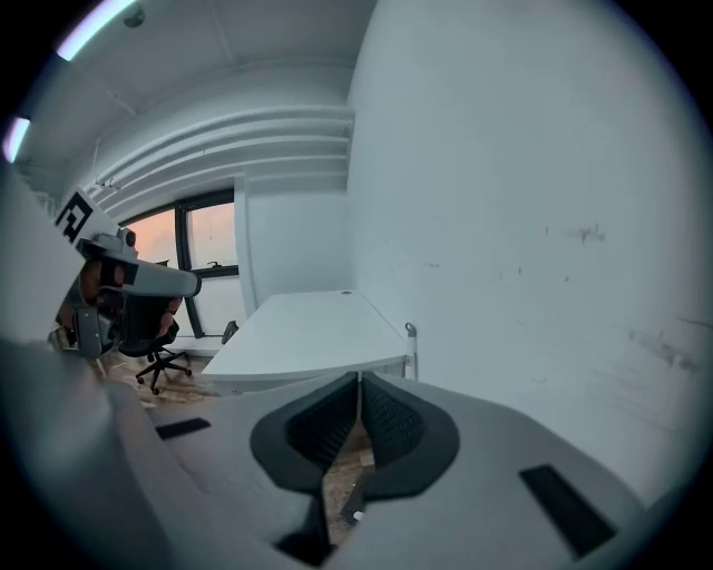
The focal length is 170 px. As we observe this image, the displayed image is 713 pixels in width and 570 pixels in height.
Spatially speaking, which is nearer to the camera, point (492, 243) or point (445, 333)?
point (492, 243)

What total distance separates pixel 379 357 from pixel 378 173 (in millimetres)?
700

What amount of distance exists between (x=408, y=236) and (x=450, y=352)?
315 mm

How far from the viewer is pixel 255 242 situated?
1428 mm

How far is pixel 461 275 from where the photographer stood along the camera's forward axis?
10.85 inches

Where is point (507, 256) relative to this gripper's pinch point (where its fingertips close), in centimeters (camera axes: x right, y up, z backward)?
(21.0, 9.5, -7.8)

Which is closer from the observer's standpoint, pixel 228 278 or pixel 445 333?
pixel 445 333

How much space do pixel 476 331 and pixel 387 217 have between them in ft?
1.585

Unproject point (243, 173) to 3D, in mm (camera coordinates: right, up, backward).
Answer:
(-1098, 1090, -1236)

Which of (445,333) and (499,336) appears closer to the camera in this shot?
(499,336)

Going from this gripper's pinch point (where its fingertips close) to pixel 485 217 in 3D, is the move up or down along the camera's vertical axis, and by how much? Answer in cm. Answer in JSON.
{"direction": "up", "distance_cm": 15.9}

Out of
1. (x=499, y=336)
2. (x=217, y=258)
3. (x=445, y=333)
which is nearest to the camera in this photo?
(x=499, y=336)

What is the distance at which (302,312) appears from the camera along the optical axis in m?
0.799

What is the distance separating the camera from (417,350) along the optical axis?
0.446 meters

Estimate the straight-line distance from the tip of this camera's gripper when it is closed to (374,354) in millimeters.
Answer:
382

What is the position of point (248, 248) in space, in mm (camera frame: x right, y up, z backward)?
(-1049, 370, -1425)

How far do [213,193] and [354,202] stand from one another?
1666mm

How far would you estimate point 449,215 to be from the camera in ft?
0.939

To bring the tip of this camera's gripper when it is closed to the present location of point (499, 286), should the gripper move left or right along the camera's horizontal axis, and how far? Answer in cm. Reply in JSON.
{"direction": "right", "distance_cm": 20.9}

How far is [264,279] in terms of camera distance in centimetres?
151.9

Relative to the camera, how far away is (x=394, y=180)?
1.604 feet

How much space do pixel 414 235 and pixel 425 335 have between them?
261mm

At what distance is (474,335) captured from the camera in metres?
0.251

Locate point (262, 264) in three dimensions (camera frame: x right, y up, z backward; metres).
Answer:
(-0.926, 0.222, -1.483)

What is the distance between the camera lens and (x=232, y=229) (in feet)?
5.120

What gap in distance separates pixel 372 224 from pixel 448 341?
611mm

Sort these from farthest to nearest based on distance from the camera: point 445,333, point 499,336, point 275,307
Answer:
point 275,307, point 445,333, point 499,336
